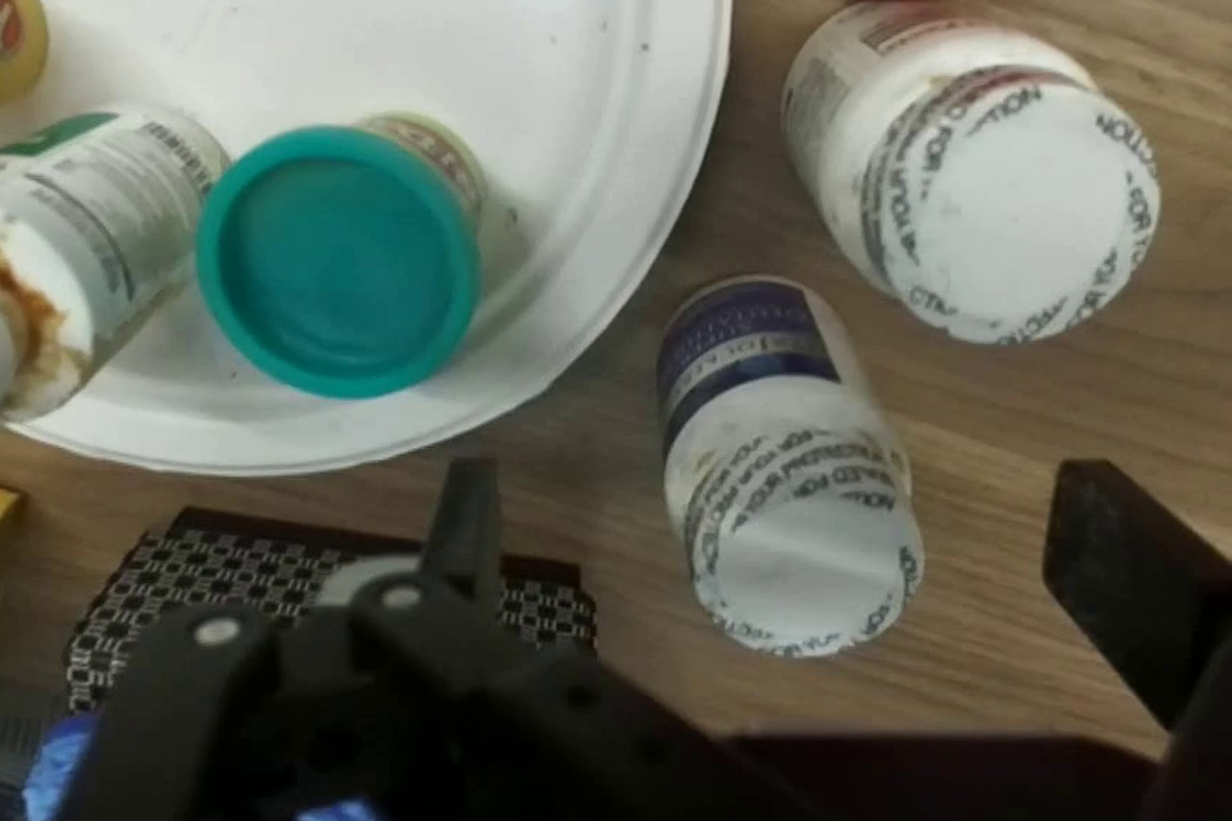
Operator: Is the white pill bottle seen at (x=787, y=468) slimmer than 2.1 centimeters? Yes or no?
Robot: No.
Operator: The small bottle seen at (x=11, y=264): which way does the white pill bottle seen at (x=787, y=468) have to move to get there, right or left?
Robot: left
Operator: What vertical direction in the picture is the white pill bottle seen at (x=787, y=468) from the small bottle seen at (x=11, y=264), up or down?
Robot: down
